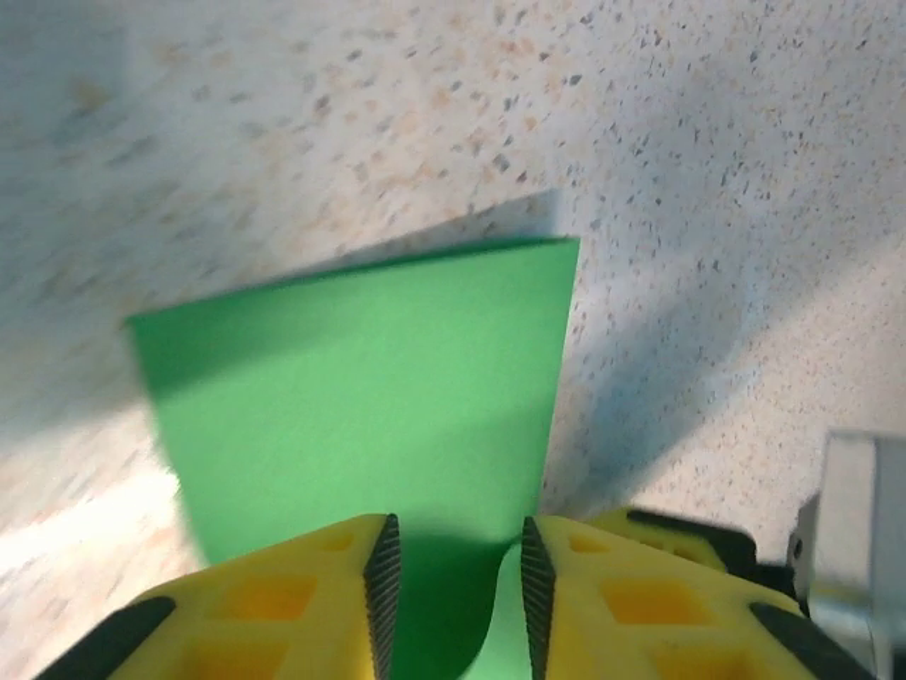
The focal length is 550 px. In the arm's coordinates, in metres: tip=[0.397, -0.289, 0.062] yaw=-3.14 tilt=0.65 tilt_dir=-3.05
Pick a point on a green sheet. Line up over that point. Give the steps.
Green sheet: pixel (331, 397)
Going straight down, the gripper lands at: (340, 423)
Offset right in the image ≈ -0.001 m
Offset up in the image ≈ 0.007 m
Image right, in the arm's axes = (cos(yaw), sin(yaw)) = (cos(-3.14), sin(-3.14)) = (-1.000, -0.002)
Image up, in the arm's axes = (-sin(yaw), cos(yaw)) = (0.002, -1.000)
Move = offset right × image right + offset up × image up = -0.001 × (-1.000, -0.002) + 0.007 × (0.002, -1.000) = (0.001, -0.007) m
Target = tip + move = (0.397, -0.289) + (0.001, -0.007) = (0.398, -0.296) m
Distance to move = √(0.001² + (-0.007)²) = 0.007 m
Lined up before moving (within 0.02 m)? 0.007 < 0.02, so yes
